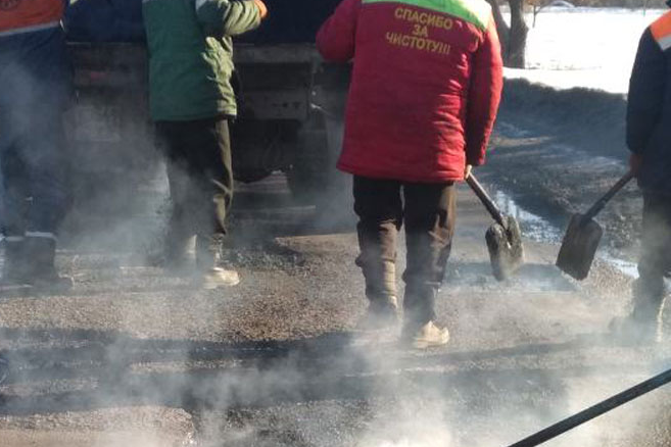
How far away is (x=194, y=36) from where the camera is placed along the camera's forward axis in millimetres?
6054

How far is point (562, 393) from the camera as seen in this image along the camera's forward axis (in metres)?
4.72

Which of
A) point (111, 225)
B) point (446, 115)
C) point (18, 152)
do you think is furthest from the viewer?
point (111, 225)

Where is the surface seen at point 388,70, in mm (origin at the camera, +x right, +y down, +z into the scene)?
(250, -724, 5025)

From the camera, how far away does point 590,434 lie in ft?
14.2

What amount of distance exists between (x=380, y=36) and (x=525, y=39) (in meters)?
15.3

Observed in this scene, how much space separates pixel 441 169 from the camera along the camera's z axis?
508 cm

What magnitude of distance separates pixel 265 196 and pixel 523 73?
1014 cm

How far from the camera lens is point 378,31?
502 centimetres

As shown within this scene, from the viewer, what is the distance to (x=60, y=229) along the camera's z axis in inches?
286

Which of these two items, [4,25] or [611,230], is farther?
[611,230]

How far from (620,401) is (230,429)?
1582 mm

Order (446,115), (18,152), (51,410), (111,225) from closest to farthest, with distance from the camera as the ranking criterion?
1. (51,410)
2. (446,115)
3. (18,152)
4. (111,225)

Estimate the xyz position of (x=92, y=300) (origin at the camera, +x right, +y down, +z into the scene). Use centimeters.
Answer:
(-138, 44, 589)

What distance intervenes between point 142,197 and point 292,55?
2.11m

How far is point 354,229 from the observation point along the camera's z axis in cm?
808

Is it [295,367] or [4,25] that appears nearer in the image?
[295,367]

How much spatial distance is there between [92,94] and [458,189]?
410 centimetres

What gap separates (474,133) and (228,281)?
1.87 meters

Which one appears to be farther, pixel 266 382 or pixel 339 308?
pixel 339 308

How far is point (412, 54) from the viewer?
498 centimetres

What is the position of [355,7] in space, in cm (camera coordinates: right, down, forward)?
(10, -104, 512)

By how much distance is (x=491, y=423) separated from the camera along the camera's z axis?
14.3ft
